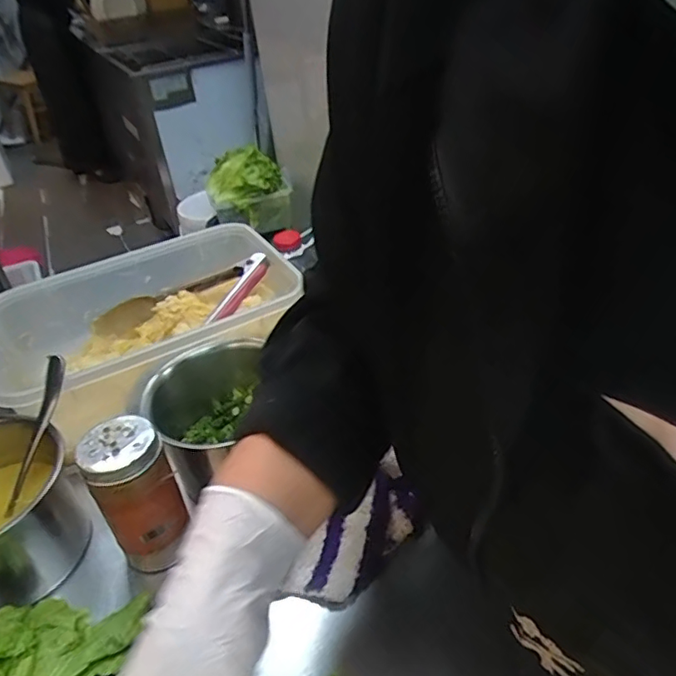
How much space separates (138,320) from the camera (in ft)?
2.176

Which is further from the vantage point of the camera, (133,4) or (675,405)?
(133,4)

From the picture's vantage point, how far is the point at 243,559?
10.68 inches

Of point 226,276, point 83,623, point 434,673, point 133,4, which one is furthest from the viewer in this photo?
point 133,4

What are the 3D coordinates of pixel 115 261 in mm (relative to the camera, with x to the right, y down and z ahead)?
(-256, -88, 651)

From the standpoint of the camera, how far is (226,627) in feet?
0.827

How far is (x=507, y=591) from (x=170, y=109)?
1.895 meters

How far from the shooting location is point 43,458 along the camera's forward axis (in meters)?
0.483

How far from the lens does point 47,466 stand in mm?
487

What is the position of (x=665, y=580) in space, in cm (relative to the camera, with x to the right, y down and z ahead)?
(9.2, 6.8, 16.0)

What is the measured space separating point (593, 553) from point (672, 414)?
0.166 ft

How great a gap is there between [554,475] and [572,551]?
26mm

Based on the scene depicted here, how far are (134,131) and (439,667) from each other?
2.242 m

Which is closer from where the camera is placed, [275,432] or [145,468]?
[275,432]

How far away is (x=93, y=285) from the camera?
2.149 feet

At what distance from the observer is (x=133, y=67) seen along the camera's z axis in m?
1.631

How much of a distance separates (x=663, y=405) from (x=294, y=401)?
199 mm

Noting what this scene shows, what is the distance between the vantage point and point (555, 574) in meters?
0.197

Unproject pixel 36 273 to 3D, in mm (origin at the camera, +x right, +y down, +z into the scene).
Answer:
(-1173, -251, 2200)

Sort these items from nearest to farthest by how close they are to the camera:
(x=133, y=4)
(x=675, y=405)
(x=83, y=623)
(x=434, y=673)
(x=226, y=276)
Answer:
(x=675, y=405)
(x=434, y=673)
(x=83, y=623)
(x=226, y=276)
(x=133, y=4)

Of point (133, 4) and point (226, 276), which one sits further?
point (133, 4)

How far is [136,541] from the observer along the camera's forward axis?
16.95 inches
